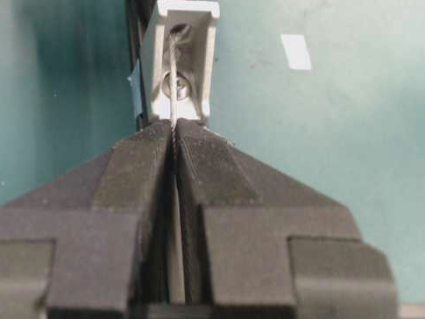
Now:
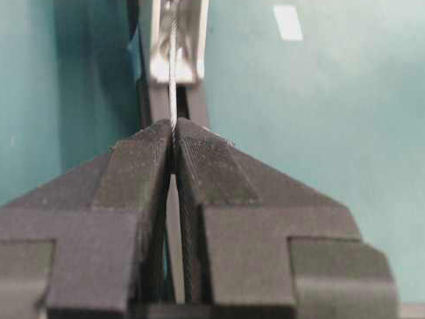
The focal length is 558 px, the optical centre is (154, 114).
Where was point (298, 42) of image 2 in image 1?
[306, 72]
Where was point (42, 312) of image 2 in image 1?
on the gripper
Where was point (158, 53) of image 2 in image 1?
[160, 88]
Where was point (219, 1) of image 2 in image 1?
[225, 29]
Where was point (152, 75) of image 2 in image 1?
[153, 112]
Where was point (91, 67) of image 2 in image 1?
[89, 98]
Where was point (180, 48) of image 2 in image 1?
[184, 86]
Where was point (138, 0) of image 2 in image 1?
[140, 31]
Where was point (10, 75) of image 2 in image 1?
[3, 107]
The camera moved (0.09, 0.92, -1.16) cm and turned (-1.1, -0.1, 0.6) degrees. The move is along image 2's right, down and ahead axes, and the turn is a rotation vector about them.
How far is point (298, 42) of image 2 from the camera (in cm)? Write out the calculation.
In image 1: (306, 72)
Lens distortion: small
Corrected for the turn = (306, 72) rotated by (1.1, 0.1, -0.6) degrees = (307, 60)
Shift in y = 60 - 42 = 18 px
Pixels from centre = 60 - 114 = -54 px
Depth = (focal length * move down - pixels from centre * move ahead) / shift = (558 * 0.92 - (-54) * (-1.16)) / 18 = (513.36 - 62.64) / 18 = 450.72 / 18 = 25.0 cm
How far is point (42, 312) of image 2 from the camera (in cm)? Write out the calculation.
In image 1: it moves with the camera, so can't triangulate
Depth ~ 5.6 cm
